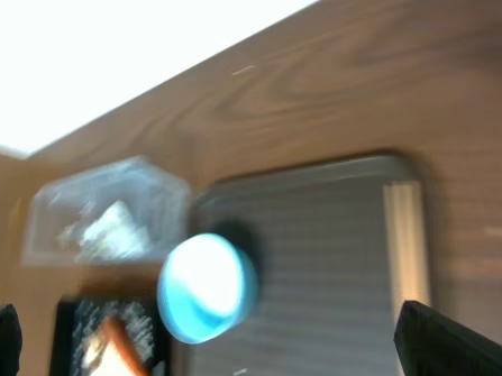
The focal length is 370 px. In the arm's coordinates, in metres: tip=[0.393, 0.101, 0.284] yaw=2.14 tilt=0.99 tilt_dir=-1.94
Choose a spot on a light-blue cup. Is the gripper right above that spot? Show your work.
Light-blue cup: at (208, 276)
Going straight down, the gripper lands at: (447, 323)
Offset right in the picture ≈ -0.258 m
Offset up in the picture ≈ 0.056 m
Picture right, in the arm's axes = (cos(yaw), sin(yaw)) = (cos(2.14), sin(2.14)) = (-0.539, 0.842)
Picture up, in the arm's axes = (-sin(yaw), cos(yaw)) = (-0.842, -0.539)
Move = offset right * picture right + offset up * picture up = -0.258 * (-0.539, 0.842) + 0.056 * (-0.842, -0.539) = (0.092, -0.247) m
Target = tip + move = (0.393, 0.101) + (0.092, -0.247) = (0.485, -0.146) m
Length of the move = sqrt(0.092^2 + (-0.247)^2) = 0.264 m
Lined up (within 0.02 m)? 0.264 >= 0.02, so no
